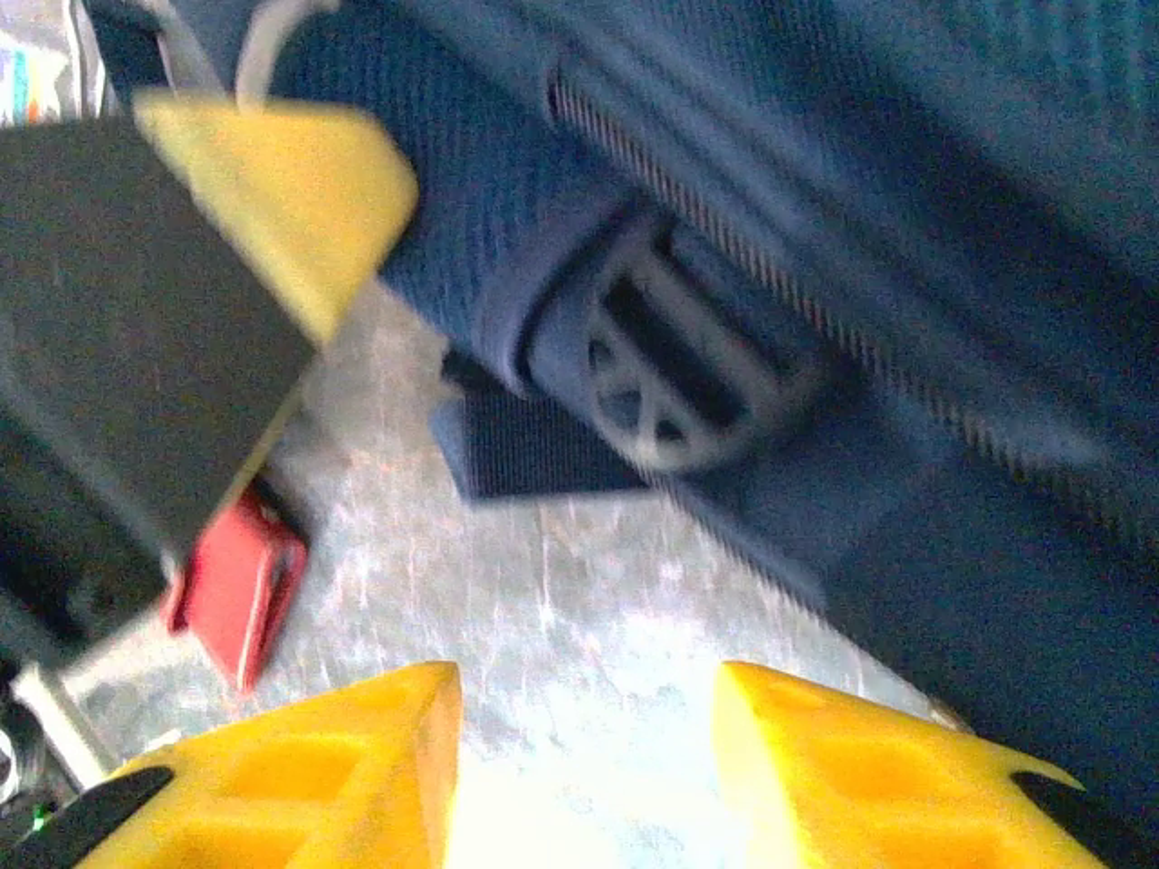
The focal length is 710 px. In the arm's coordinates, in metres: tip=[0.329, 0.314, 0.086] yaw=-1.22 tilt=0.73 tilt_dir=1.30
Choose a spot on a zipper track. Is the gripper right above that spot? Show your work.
Zipper track: at (569, 107)
Where the gripper would land: (777, 583)
Offset right in the picture ≈ -0.001 m
Offset up in the picture ≈ 0.075 m
Picture right, in the arm's axes = (cos(yaw), sin(yaw)) = (cos(-1.22), sin(-1.22)) = (0.344, -0.939)
Picture up, in the arm's axes = (-sin(yaw), cos(yaw)) = (0.939, 0.344)
Move = offset right × picture right + offset up × picture up = -0.001 × (0.344, -0.939) + 0.075 × (0.939, 0.344) = (0.070, 0.027) m
Goal = tip + move = (0.329, 0.314) + (0.070, 0.027) = (0.399, 0.341) m
Distance to move = √(0.070² + 0.027²) = 0.075 m
Lined up (within 0.02 m)? 0.075 ≥ 0.02, so no
